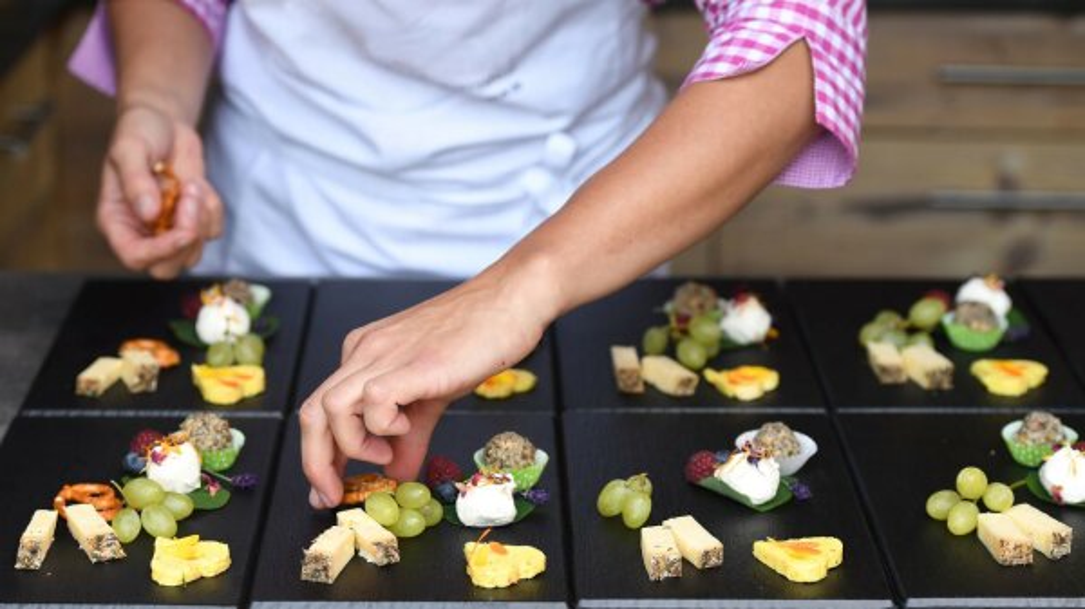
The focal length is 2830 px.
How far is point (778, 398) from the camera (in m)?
2.22
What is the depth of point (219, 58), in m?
2.63
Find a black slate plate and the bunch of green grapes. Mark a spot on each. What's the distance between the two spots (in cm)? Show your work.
Black slate plate: pixel (150, 318), depth ≈ 237.1 cm
Bunch of green grapes: pixel (968, 501), depth ≈ 204.8 cm
Difference in the image plane ≈ 65.1 cm
Depth difference = 237.1 - 204.8 = 32.3 cm
Straight-line distance = sqrt(difference in the image plane^2 + depth difference^2) = sqrt(65.1^2 + 32.3^2) = 72.7 cm
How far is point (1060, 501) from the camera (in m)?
2.06
